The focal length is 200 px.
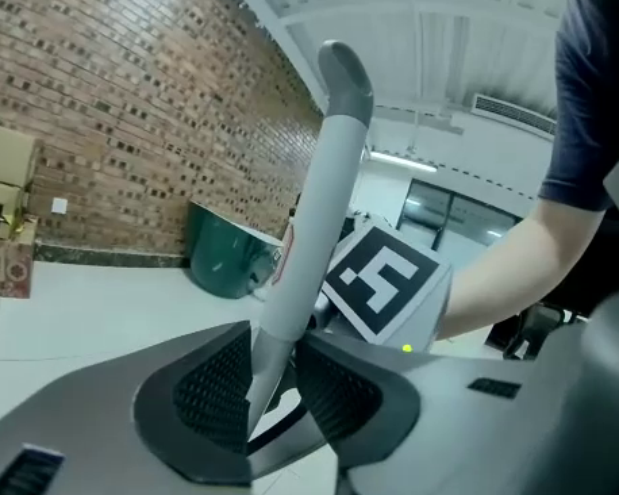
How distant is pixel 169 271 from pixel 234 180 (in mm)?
1027

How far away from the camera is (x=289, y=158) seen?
7.862ft

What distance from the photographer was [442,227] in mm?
4107

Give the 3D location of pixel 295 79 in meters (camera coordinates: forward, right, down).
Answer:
(1.849, -0.088, -1.888)

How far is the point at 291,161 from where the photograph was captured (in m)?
2.449

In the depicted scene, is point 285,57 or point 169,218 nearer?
point 169,218

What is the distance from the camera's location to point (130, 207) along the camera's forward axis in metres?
1.044

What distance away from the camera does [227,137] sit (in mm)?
1496

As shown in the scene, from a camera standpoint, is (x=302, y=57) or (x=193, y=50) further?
(x=302, y=57)

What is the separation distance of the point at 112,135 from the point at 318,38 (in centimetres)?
230.6

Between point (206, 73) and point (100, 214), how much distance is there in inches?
49.92

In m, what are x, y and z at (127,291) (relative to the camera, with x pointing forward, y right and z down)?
(0.975, -1.113, 0.320)

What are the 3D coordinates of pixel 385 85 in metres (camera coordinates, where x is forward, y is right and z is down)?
(2.099, 1.060, -1.985)

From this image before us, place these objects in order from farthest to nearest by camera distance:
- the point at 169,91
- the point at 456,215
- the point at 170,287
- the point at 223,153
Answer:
1. the point at 456,215
2. the point at 223,153
3. the point at 170,287
4. the point at 169,91

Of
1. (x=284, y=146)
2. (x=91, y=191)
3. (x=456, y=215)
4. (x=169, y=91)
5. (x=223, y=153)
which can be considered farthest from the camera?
(x=456, y=215)

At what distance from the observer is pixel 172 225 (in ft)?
4.601

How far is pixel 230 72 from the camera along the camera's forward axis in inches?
47.13

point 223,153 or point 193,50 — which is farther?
point 223,153

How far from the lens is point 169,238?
142.8 centimetres

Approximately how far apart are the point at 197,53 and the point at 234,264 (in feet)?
5.217

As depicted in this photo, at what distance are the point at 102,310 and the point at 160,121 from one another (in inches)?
48.44

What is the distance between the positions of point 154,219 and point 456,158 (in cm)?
454.2

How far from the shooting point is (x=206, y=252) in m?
1.334
